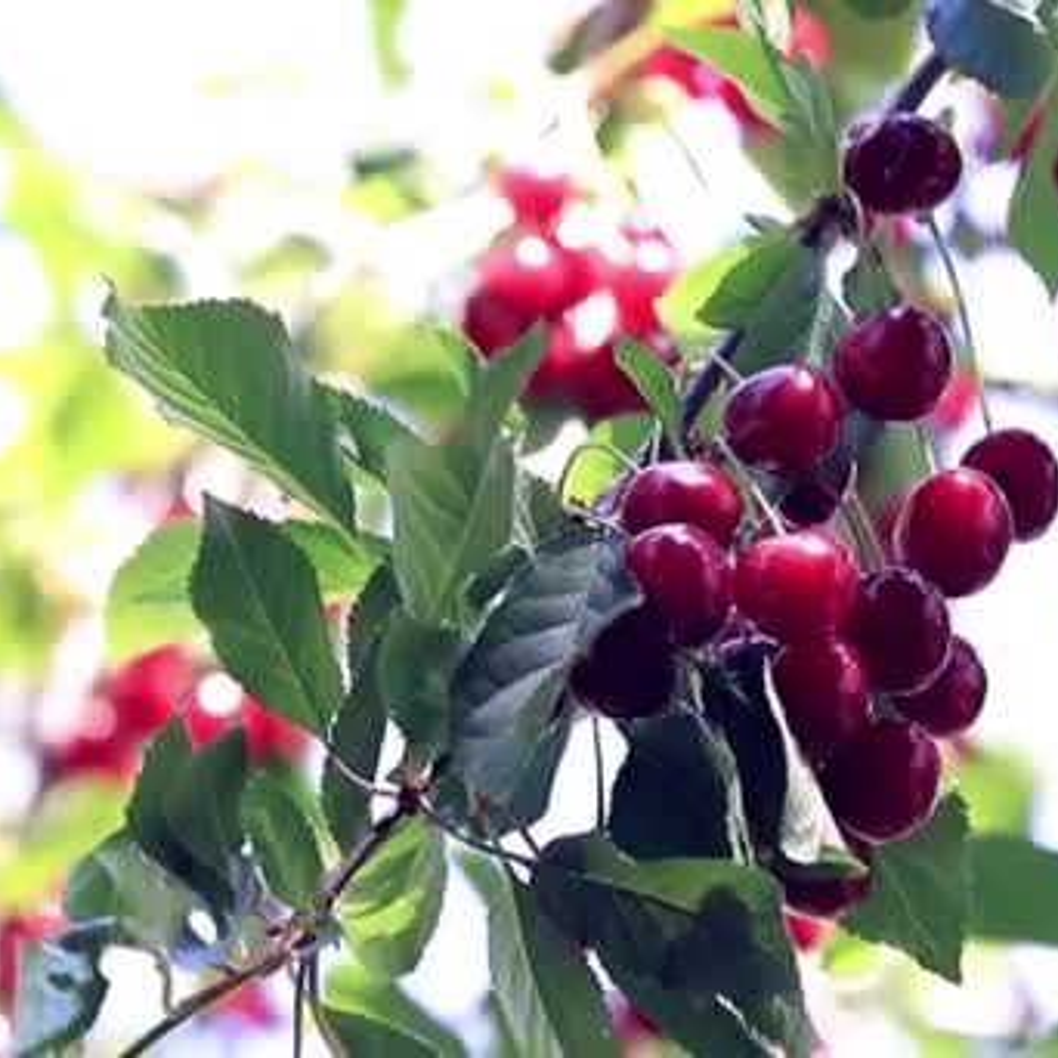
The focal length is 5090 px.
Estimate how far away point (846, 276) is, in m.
0.820
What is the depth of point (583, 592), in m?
0.709
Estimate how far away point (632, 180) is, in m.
1.146
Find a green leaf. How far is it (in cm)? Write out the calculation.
Position in the image: (530, 672)
Edge pixels: (474, 815), (589, 530)
Apparent size = √((589 − 474)² + (815 − 530)²) = 307 px
Physical size ≈ 4.2 cm
Distance = focal length × physical size / apparent size = 5090 × 4.2 / 307 = 69.6 cm
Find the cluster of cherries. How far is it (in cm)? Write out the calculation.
Position in the image: (812, 573)
Edge pixels: (793, 901), (911, 116)
Apparent size = √((911 − 793)² + (901 − 116)²) = 794 px
Physical size ≈ 11.8 cm
Distance = focal length × physical size / apparent size = 5090 × 11.8 / 794 = 75.6 cm
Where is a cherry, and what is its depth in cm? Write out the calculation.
Position in the image: (957, 530)
Edge pixels: (954, 468), (957, 595)
Apparent size = √((957 − 954)² + (595 − 468)²) = 127 px
Physical size ≈ 1.9 cm
Distance = focal length × physical size / apparent size = 5090 × 1.9 / 127 = 76.1 cm
